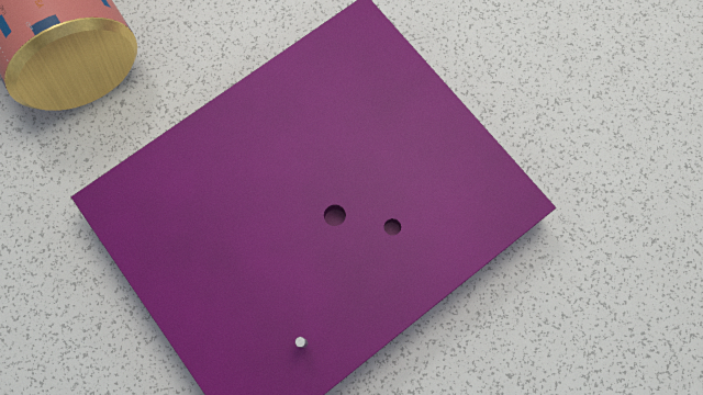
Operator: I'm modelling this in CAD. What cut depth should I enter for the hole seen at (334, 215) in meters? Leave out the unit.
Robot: 0.01
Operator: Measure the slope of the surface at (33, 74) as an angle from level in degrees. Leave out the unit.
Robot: 90
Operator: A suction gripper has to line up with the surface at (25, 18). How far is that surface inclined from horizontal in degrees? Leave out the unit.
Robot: 6
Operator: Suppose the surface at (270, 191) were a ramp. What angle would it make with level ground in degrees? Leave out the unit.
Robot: 0
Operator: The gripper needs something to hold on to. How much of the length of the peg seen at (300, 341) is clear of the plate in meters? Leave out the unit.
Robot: 0.02
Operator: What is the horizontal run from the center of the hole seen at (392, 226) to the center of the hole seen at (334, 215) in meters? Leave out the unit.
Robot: 0.03
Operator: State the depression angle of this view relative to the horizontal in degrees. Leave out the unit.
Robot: 75
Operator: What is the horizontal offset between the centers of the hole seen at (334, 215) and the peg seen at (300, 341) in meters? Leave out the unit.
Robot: 0.07
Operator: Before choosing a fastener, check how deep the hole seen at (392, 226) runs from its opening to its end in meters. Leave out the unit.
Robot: 0.01
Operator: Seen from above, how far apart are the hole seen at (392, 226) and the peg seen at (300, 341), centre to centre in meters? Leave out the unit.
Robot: 0.08
